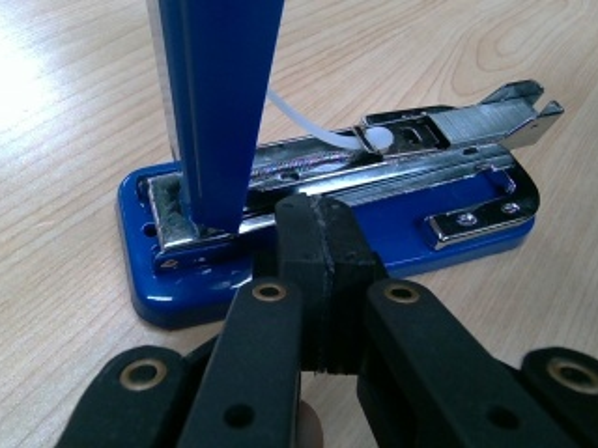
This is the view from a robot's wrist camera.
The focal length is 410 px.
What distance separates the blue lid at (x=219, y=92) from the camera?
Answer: 7.2 centimeters.
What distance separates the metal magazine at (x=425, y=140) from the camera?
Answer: 12.6 centimeters.
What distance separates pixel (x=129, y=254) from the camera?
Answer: 10.6 centimeters.
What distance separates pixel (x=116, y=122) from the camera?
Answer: 14.4 centimeters.
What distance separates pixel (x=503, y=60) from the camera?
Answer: 21.6 centimeters.
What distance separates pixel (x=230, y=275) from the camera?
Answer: 10.7 centimeters.
